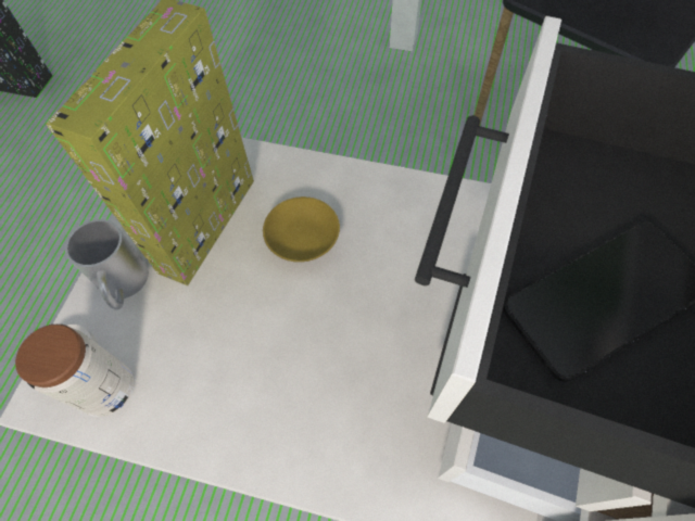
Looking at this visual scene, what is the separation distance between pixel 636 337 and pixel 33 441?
133.2cm

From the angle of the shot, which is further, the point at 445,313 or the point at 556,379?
the point at 445,313

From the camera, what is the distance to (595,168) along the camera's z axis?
45.2 centimetres

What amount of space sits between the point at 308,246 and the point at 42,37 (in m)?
1.809

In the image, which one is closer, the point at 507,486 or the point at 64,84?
the point at 507,486

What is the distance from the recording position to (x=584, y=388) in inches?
14.13

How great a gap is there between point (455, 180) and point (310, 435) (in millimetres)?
372

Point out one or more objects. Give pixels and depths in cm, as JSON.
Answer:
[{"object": "jar", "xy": [74, 370], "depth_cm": 51.2}, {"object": "bowl", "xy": [301, 229], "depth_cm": 74.0}, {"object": "box", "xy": [161, 139], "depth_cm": 53.7}, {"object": "mug", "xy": [114, 269], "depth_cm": 63.8}]

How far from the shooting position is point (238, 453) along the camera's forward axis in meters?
0.598

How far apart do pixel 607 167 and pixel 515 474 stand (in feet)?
1.117

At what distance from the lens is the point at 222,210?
2.363 feet

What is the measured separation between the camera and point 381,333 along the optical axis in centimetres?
66.6

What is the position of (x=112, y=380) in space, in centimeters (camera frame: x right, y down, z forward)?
(-26.6, 13.6, 57.8)

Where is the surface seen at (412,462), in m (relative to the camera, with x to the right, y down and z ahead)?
(0.075, 0.234, 0.590)

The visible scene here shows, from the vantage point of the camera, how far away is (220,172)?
68.0cm

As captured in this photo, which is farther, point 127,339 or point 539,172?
point 127,339

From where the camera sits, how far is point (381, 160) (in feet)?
5.282

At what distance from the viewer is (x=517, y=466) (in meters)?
0.567
